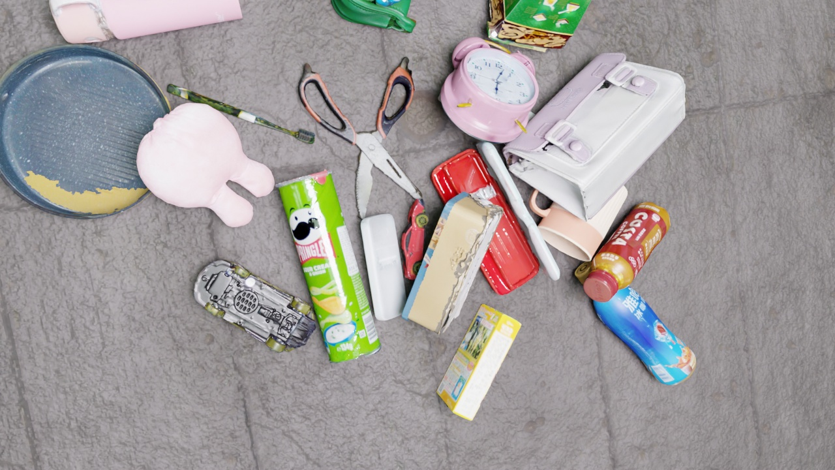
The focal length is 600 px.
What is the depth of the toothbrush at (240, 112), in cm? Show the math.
Opposite edges: (166, 88), (314, 139)
Real span across the line of sight ≈ 19.5 cm
Span in pixels = √((314 - 166)² + (139 - 88)²) = 157 px
Distance = focal length × real span / span in pixels = 600 × 19.5 / 157 = 74.5 cm
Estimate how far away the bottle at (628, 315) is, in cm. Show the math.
Opposite edges: (578, 265), (686, 379)
Real span across the line of sight ≈ 22.3 cm
Span in pixels = √((686 - 578)² + (379 - 265)²) = 157 px
Distance = focal length × real span / span in pixels = 600 × 22.3 / 157 = 85.2 cm
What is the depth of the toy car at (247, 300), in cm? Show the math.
Opposite edges: (198, 273), (309, 337)
Real span across the line of sight ≈ 16.0 cm
Span in pixels = √((309 - 198)² + (337 - 273)²) = 128 px
Distance = focal length × real span / span in pixels = 600 × 16.0 / 128 = 75.0 cm
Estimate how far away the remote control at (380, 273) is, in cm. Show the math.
Opposite edges: (376, 215), (392, 319)
Real span across the line of sight ≈ 13.7 cm
Span in pixels = √((392 - 376)² + (319 - 215)²) = 105 px
Distance = focal length × real span / span in pixels = 600 × 13.7 / 105 = 78.3 cm
